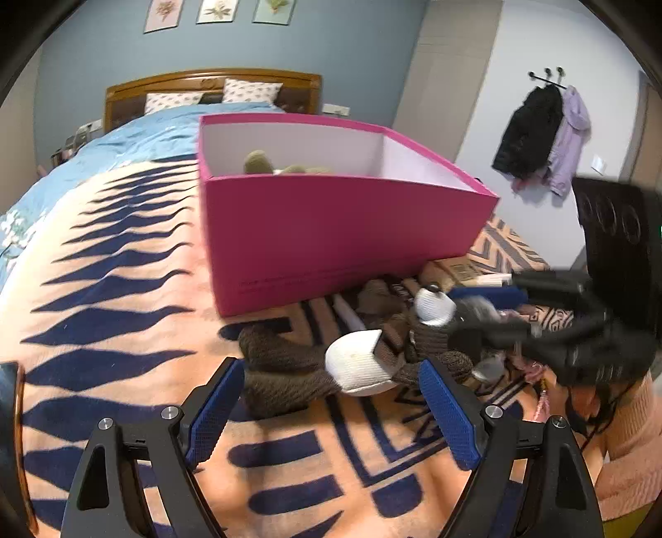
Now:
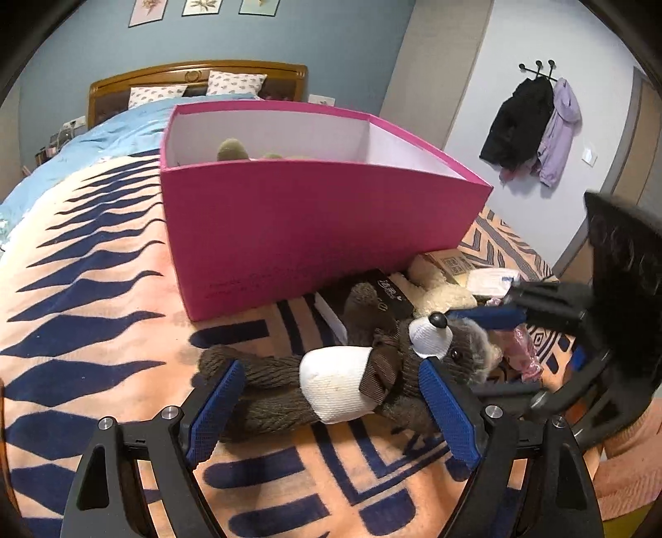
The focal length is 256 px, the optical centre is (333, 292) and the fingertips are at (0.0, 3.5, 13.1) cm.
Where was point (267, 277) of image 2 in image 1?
[292, 279]
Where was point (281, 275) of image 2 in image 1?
[305, 277]
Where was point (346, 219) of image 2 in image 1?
[363, 228]
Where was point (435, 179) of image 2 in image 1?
[445, 191]
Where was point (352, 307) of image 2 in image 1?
[367, 298]
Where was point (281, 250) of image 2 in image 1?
[306, 254]
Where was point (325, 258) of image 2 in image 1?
[344, 263]
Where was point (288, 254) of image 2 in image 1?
[311, 260]
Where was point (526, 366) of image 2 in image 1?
[529, 365]
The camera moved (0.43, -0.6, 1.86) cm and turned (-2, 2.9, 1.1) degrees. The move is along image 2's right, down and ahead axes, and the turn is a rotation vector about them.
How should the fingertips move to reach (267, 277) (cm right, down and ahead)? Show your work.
Match in image 1: (292, 279)
Lens distortion: too large to triangulate
Estimated depth: about 15.8 cm
Right of the camera = (x - centre x) * depth / focal length = (267 - 333) * 15.8 / 256 = -4.1 cm
Down from the camera = (y - centre y) * depth / focal length = (277 - 292) * 15.8 / 256 = -0.9 cm
From the fingertips = (right, down, depth) - fingertips = (-4.1, -0.9, 15.8) - (0.0, 3.5, 13.1) = (-4.1, -4.4, 2.7) cm
Is that point where the fingertips would close? no
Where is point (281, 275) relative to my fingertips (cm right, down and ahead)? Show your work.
Match in image 1: (305, 277)
Lens distortion: too large to triangulate
Estimated depth: about 16.3 cm
Right of the camera = (x - centre x) * depth / focal length = (281 - 333) * 16.3 / 256 = -3.3 cm
Down from the camera = (y - centre y) * depth / focal length = (275 - 292) * 16.3 / 256 = -1.1 cm
From the fingertips = (right, down, depth) - fingertips = (-3.3, -1.1, 16.3) - (0.0, 3.5, 13.1) = (-3.3, -4.6, 3.2) cm
Is that point where the fingertips would close? no
